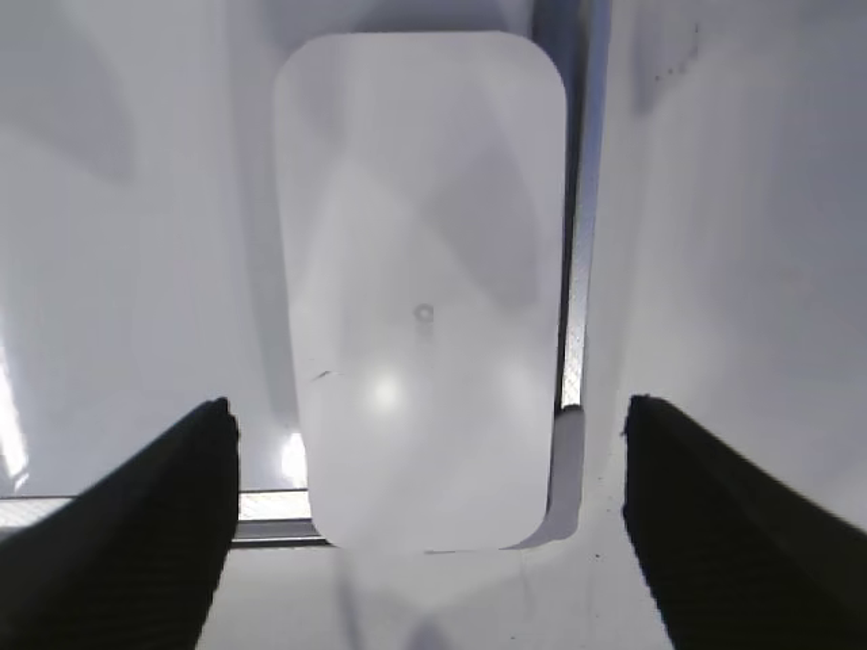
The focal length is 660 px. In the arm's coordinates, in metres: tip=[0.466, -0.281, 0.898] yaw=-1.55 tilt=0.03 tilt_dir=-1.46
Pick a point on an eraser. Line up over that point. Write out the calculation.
Eraser: pixel (423, 285)
Where the gripper would land: (421, 341)
Gap right in the picture: about 0.000 m
Gap up in the picture: about 0.013 m
Picture right, in the arm's axes = (cos(yaw), sin(yaw)) = (cos(-1.55), sin(-1.55)) = (0.021, -1.000)
Picture up, in the arm's axes = (-sin(yaw), cos(yaw)) = (1.000, 0.021)
Move = gap right * picture right + gap up * picture up = 0.000 * (0.021, -1.000) + 0.013 * (1.000, 0.021) = (0.013, 0.000) m
Target = tip + move = (0.466, -0.281) + (0.013, 0.000) = (0.479, -0.281) m
Length of the move = sqrt(0.013^2 + 0.000^2) = 0.013 m
Lined up to begin with (within 0.02 m)? 0.013 < 0.02, so yes
